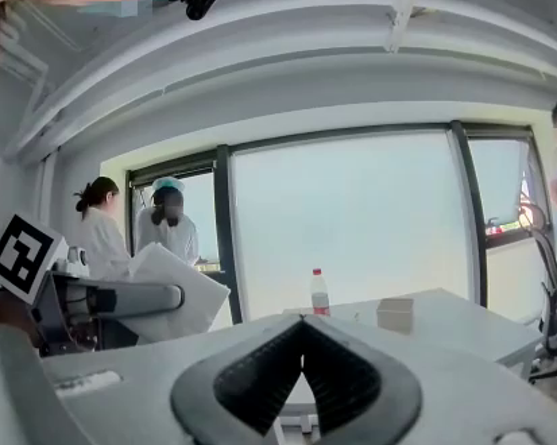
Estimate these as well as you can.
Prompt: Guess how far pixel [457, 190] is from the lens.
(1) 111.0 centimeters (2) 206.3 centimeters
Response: 1

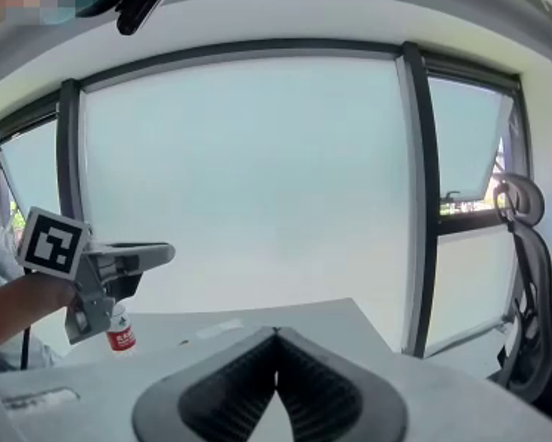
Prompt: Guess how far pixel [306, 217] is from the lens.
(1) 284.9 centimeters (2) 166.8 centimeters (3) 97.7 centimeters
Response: 3

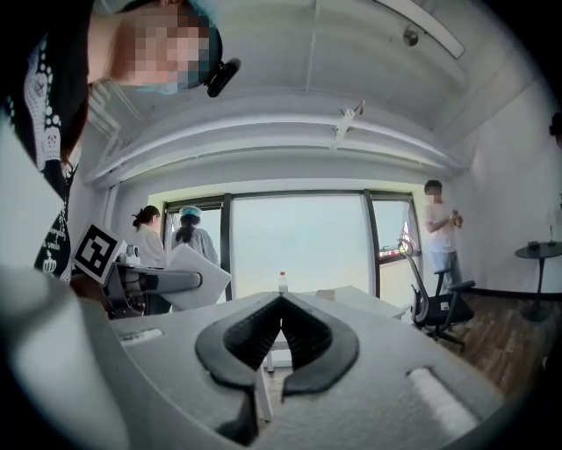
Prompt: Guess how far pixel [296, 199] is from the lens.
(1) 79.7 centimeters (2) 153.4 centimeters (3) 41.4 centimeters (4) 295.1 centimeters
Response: 2

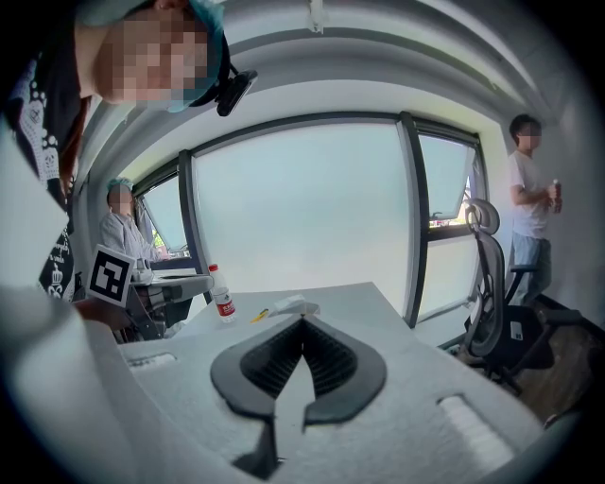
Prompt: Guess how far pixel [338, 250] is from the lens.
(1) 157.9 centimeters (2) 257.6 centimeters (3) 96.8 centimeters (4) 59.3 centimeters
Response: 3

